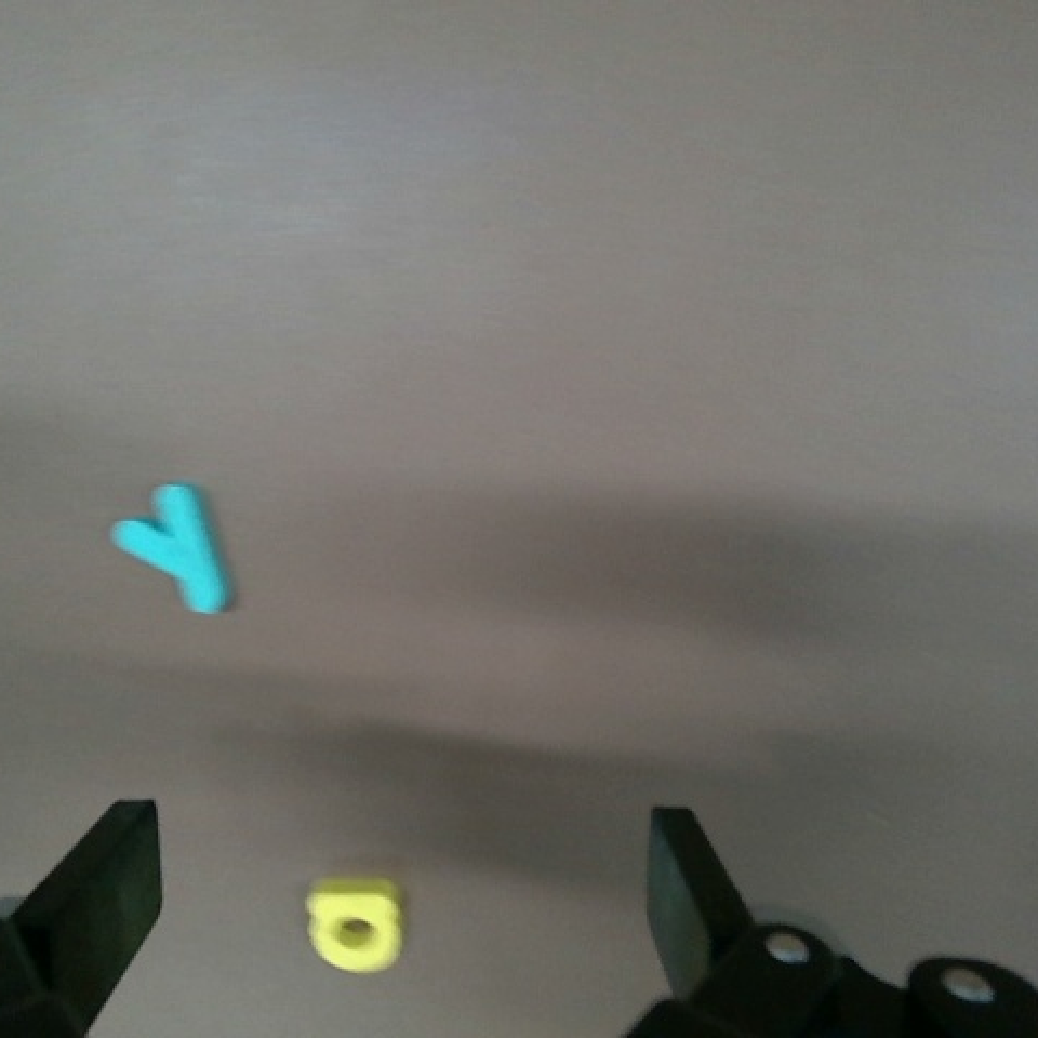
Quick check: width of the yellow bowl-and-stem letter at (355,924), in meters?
0.027 meters

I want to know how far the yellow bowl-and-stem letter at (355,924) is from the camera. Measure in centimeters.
24.4 centimeters

